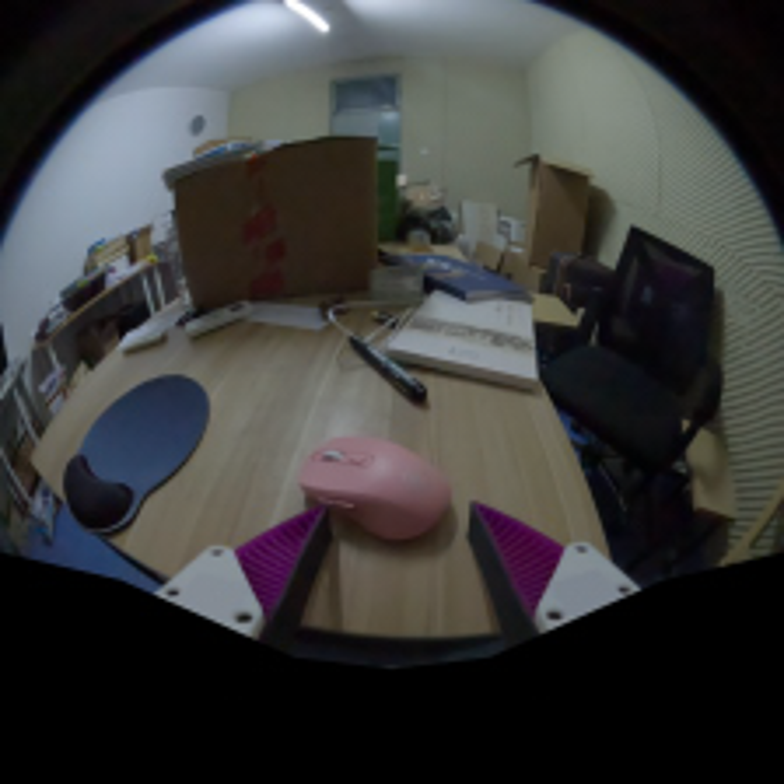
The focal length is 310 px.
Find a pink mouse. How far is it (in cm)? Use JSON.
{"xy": [386, 488], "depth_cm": 17.7}
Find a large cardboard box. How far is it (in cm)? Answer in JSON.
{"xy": [299, 218], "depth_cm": 46.8}
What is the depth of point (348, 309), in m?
0.487
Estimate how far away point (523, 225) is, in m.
2.647
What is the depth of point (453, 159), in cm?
269.6
